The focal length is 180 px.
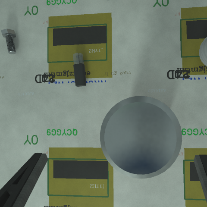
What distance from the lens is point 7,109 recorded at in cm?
29.2

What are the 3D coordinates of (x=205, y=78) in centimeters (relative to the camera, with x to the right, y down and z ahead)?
(13.4, -3.4, 22.1)

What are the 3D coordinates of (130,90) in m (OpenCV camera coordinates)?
(0.038, -0.018, 0.246)

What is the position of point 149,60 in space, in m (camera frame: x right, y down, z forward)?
(0.063, -0.058, 0.240)

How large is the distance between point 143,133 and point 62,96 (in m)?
0.183

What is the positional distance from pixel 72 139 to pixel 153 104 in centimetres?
18.0

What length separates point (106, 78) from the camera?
255 millimetres

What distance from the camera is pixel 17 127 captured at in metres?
0.287

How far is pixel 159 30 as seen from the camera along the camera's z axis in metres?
0.238

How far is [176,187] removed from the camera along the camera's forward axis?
22.6 centimetres

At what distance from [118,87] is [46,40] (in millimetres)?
127

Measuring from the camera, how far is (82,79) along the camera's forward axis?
0.829 ft

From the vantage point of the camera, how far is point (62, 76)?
0.891 ft

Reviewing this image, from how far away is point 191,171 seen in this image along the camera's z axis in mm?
222

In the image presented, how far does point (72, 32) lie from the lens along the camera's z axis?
27.0 centimetres
